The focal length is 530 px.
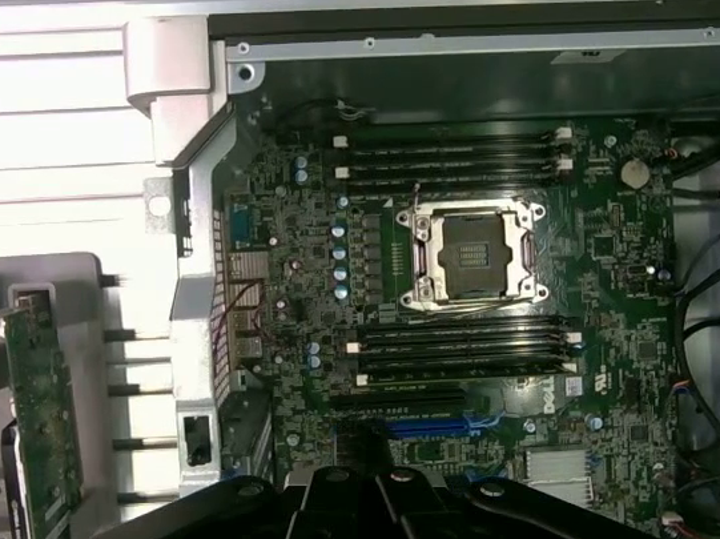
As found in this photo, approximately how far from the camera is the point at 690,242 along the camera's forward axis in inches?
14.86

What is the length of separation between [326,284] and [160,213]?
155 millimetres

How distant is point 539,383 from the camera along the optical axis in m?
0.37

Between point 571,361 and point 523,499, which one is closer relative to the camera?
point 523,499

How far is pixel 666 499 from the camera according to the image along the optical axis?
376mm

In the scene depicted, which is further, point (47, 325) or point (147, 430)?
point (147, 430)

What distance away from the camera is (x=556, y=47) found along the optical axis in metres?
0.21

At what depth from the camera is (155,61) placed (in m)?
0.20

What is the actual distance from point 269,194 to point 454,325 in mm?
154

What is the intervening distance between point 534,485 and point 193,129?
12.57 inches

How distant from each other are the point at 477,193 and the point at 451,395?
139 mm

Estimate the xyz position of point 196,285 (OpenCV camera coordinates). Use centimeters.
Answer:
(-6.8, 0.7, 21.6)

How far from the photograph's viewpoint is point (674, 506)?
37.6 cm

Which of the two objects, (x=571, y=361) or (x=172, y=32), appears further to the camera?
(x=571, y=361)

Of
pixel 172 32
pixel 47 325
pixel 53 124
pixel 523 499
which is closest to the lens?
pixel 523 499

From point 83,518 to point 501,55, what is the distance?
0.37 meters

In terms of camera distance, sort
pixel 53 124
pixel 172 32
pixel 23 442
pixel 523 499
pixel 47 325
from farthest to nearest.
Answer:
pixel 53 124 > pixel 47 325 > pixel 23 442 > pixel 172 32 > pixel 523 499

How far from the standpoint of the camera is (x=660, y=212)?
0.37 m

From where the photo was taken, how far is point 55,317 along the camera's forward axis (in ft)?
1.05

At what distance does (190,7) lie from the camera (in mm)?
364

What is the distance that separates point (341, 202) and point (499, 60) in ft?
0.48

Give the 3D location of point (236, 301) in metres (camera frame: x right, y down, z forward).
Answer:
(-0.077, 0.020, 0.323)

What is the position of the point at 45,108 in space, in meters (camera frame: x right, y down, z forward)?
(-0.223, -0.115, 0.361)
